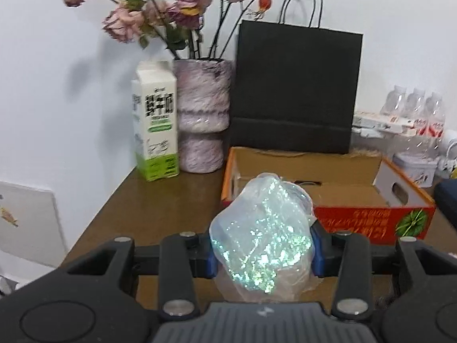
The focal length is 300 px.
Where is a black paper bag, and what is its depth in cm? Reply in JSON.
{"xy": [292, 98], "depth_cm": 59.5}
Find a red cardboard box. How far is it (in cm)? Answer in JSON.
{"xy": [363, 194], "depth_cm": 59.4}
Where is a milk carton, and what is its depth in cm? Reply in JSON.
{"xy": [153, 84], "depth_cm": 51.8}
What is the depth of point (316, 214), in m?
0.389
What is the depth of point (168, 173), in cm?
59.0
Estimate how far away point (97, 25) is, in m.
0.616
